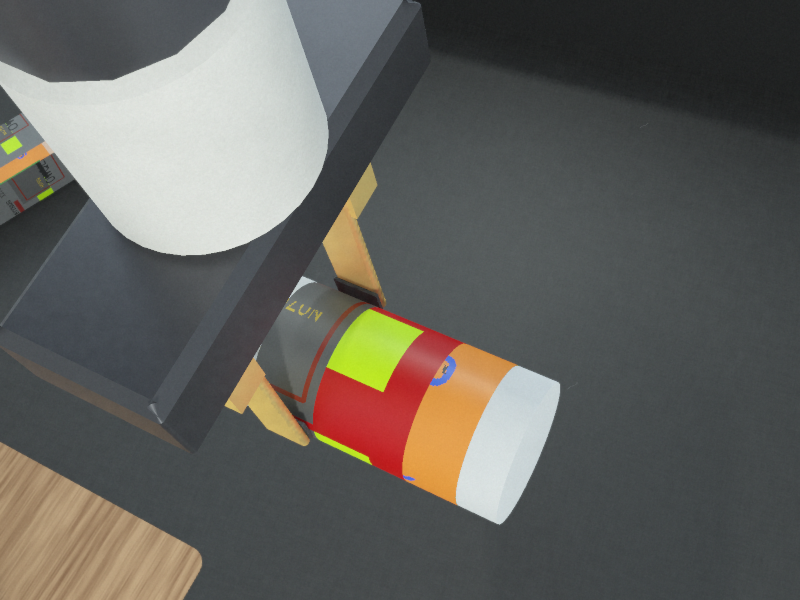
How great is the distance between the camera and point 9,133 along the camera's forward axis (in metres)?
0.672

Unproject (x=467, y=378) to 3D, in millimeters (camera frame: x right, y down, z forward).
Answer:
(22, 26, 330)

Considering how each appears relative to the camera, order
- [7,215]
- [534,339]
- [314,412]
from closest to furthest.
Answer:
[314,412]
[534,339]
[7,215]

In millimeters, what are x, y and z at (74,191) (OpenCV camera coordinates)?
(-227, -76, 694)

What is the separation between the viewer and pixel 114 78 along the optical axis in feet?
0.583

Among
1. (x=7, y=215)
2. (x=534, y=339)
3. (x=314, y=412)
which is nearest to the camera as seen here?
(x=314, y=412)

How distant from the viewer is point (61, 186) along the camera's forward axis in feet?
2.277

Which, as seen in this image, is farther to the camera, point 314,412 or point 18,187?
point 18,187

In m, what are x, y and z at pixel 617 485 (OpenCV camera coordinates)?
(0.129, 0.110, 0.592)

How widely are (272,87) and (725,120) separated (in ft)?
1.874

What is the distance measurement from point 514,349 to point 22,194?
347 millimetres

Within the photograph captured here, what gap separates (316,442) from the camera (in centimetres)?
60.9

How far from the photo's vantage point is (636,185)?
683 mm

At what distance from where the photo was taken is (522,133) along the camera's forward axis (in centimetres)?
70.5

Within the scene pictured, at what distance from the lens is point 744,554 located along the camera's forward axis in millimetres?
573

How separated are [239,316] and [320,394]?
11.0cm

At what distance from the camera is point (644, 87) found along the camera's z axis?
719 mm

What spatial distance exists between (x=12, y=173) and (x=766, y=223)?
50.3cm

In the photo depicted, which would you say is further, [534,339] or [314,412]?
[534,339]

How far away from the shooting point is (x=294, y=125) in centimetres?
21.6

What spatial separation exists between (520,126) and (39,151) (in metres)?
0.330

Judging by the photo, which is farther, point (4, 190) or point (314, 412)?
point (4, 190)

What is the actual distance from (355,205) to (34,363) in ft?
0.370
